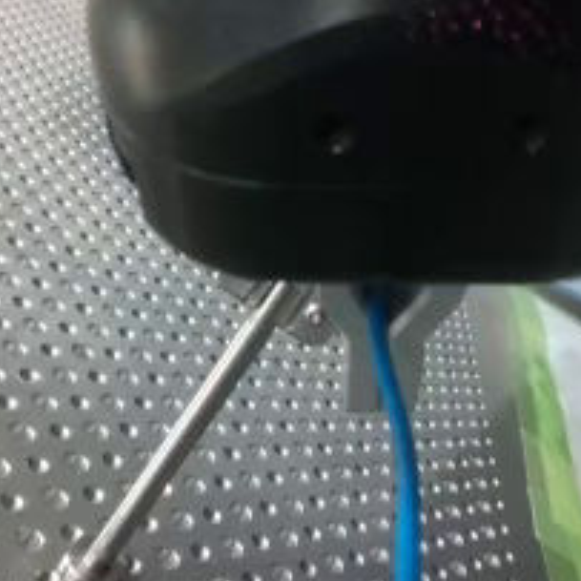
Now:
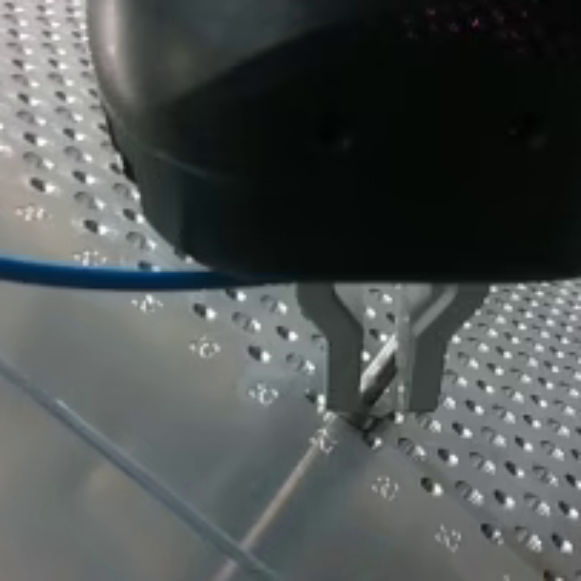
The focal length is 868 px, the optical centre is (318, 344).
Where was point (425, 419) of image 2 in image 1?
[162, 554]
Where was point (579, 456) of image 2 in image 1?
[312, 532]
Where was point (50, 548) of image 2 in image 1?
out of view
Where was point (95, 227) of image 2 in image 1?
out of view
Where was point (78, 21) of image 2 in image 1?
out of view
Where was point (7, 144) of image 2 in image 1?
out of view
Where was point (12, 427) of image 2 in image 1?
out of view
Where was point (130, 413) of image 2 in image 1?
out of view
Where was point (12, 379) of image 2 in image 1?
out of view
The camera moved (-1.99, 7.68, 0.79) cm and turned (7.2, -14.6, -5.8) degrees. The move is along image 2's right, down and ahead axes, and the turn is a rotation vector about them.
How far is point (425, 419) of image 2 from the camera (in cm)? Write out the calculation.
In image 1: (162, 554)
Lens distortion: small
Without the rotation = (162, 554) rotated by (-7.2, 14.6, 5.8) degrees = (357, 663)
Shift in y = 663 − 419 = 244 px
Pixels from centre = 663 − 344 = 319 px
Depth = (focal length × move down − pixels from centre × move ahead) / shift = (868 × 7.68 − 319 × 0.79) / 244 = (6666.24 − 252.01) / 244 = 6414.23 / 244 = 26.3 cm
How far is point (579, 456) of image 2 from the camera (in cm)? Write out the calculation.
In image 1: (312, 532)
Lens distortion: small
Without the rotation = (312, 532) rotated by (-7.2, 14.6, 5.8) degrees = (515, 668)
Shift in y = 668 − 456 = 212 px
Pixels from centre = 668 − 344 = 324 px
Depth = (focal length × move down − pixels from centre × move ahead) / shift = (868 × 7.68 − 324 × 0.79) / 212 = (6666.24 − 255.96) / 212 = 6410.28 / 212 = 30.2 cm
